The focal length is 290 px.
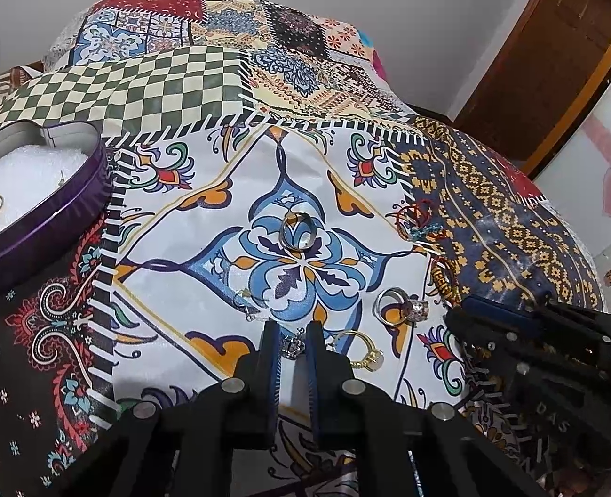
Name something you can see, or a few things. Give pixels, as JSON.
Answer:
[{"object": "silver band", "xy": [297, 232]}, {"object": "pink-stone ring", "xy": [407, 308]}, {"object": "small silver ring", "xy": [292, 346]}, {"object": "purple heart tin", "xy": [35, 199]}]

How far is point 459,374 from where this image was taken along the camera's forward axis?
0.458 ft

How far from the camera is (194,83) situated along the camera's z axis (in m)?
0.174

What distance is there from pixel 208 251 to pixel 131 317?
4.9cm

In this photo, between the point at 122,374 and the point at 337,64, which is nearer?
the point at 122,374

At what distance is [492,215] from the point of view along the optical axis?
0.216 metres

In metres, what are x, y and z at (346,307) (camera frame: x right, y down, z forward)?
(0.021, 0.029, 0.143)

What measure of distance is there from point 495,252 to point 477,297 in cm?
6.1

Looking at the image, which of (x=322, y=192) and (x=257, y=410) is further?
(x=322, y=192)

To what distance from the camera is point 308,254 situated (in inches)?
6.28

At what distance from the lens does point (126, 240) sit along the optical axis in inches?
4.75

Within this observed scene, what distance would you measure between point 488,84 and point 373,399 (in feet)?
7.466

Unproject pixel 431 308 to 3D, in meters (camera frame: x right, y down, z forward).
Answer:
(0.077, 0.036, 0.162)

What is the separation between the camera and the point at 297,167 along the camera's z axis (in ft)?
0.571

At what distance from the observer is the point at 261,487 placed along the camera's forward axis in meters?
0.078

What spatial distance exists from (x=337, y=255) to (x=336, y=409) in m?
0.106

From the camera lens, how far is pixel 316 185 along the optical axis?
6.93 inches

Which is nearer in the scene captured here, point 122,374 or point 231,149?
point 122,374
